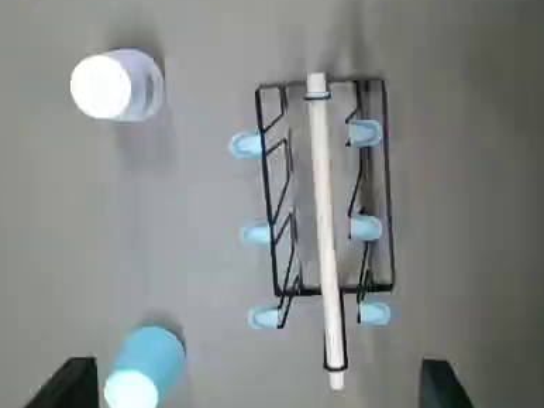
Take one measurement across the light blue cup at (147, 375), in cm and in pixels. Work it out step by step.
Physical size ≈ 6.5 cm
Edges: (115, 359), (171, 387)
Apparent size = √((171 - 115)² + (387 - 359)²) = 63 px
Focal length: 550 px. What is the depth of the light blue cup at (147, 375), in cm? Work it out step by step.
Depth = focal length × physical size / apparent size = 550 × 6.5 / 63 = 56.7 cm
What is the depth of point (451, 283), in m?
0.60
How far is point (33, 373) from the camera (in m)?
0.65
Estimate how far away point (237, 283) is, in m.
0.61
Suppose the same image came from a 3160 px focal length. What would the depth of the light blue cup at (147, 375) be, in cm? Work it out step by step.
Depth = focal length × physical size / apparent size = 3160 × 6.5 / 63 = 326.0 cm
